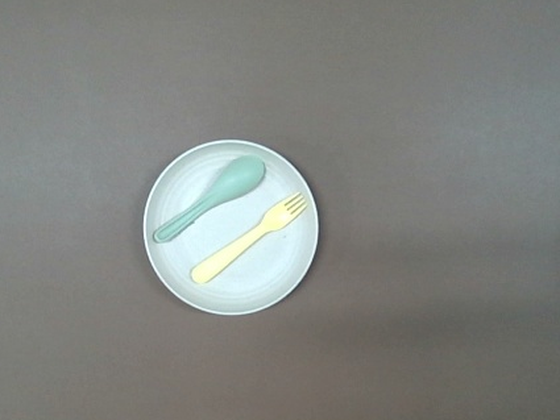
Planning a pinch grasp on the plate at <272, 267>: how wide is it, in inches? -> about 7.9 inches
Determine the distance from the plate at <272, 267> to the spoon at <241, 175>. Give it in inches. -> about 4.4 inches
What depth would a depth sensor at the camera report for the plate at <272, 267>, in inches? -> about 23.8 inches
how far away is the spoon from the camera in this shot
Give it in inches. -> about 22.6 inches
